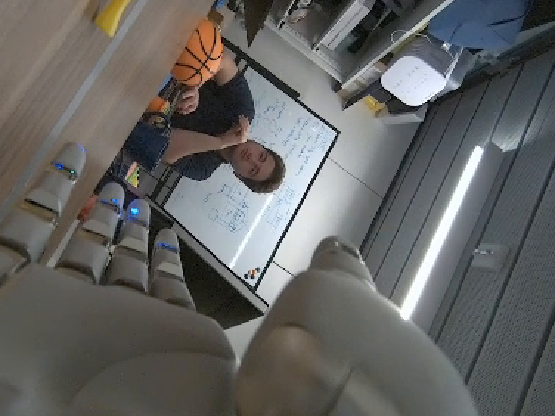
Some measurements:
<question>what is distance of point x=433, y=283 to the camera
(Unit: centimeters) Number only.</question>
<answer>190.4</answer>
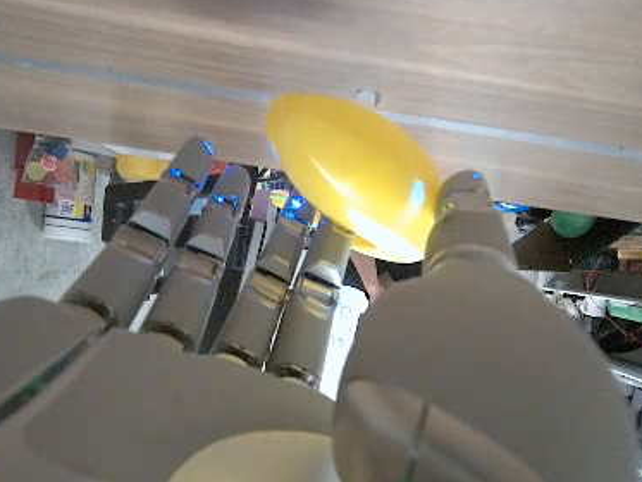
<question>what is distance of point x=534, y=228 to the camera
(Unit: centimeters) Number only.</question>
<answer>99.7</answer>
